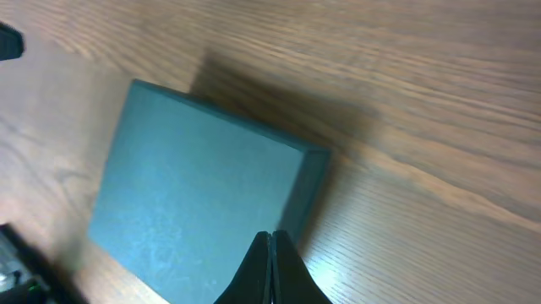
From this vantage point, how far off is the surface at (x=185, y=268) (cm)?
24.2 cm.
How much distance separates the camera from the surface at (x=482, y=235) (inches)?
8.6 in.
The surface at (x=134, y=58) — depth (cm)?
39.8 cm.
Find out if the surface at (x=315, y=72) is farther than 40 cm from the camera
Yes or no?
No.
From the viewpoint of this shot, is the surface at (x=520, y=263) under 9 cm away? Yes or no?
No.
